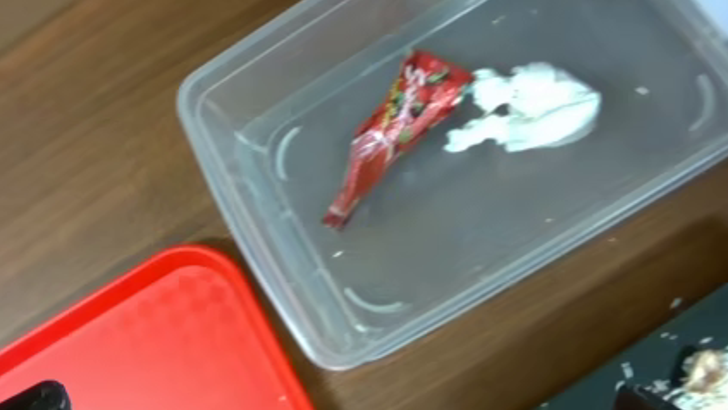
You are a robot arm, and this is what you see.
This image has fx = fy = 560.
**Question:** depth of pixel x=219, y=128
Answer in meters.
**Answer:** 0.345

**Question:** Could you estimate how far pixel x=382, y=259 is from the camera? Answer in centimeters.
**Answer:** 37.7

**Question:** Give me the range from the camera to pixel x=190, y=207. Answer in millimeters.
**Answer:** 408

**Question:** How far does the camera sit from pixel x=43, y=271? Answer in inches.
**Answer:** 16.3

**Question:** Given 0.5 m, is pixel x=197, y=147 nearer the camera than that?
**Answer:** yes

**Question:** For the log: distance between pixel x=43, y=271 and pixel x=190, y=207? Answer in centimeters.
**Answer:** 12.6

